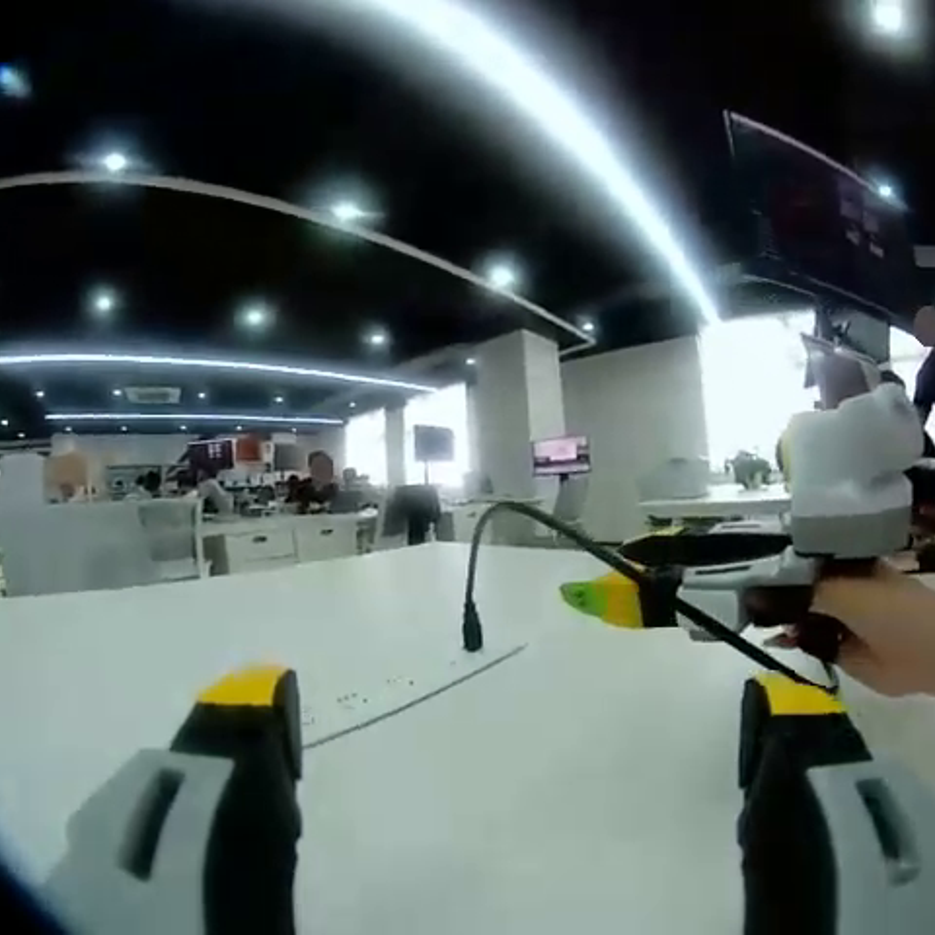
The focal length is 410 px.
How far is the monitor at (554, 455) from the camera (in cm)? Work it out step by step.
Real span ≈ 59.3 cm
Edge pixels: (532, 457), (588, 454)
Span in pixels = √((588 − 532)² + (457 − 454)²) = 56 px
Distance = focal length × real span ÷ span in pixels = 410 × 59.3 ÷ 56 = 434.2 cm
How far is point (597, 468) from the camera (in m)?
5.330
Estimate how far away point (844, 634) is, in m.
0.151
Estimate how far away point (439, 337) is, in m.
4.961
